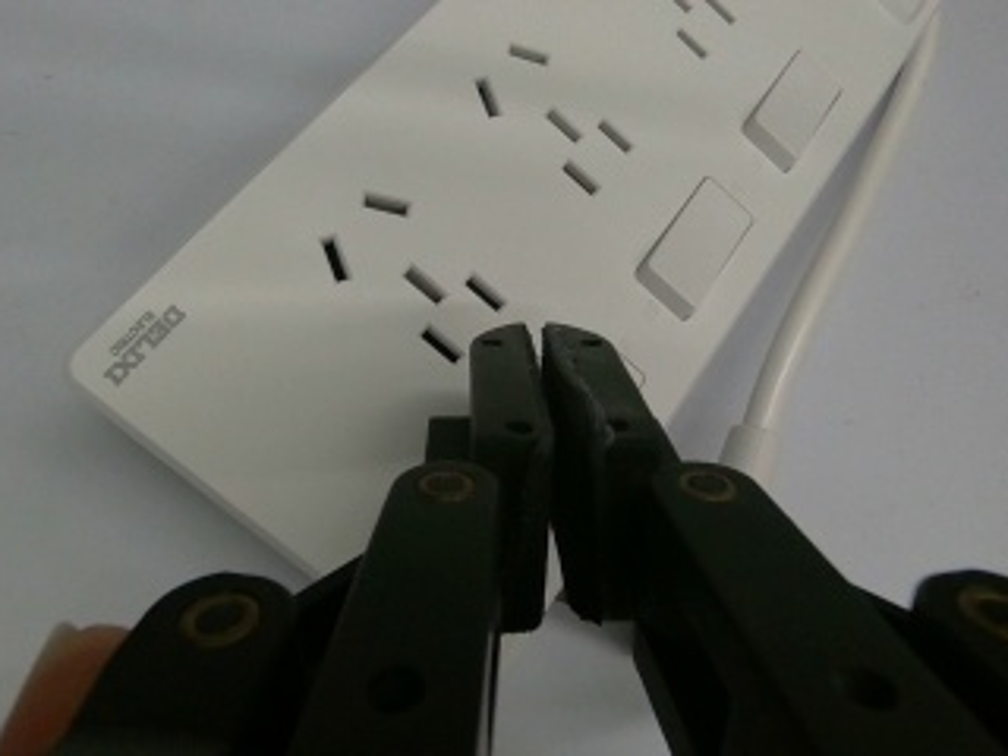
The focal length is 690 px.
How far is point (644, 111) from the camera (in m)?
0.14
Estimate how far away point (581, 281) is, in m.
0.13
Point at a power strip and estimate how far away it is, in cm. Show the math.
Pixel: (565, 168)
Edge pixels: (378, 59), (688, 382)
Span in pixels = √((688 − 378)² + (382 − 59)²) = 448 px
Physical span ≈ 8.3 cm
Depth = focal length × physical span / span in pixels = 690 × 8.3 / 448 = 12.8 cm
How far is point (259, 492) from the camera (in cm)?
10.7
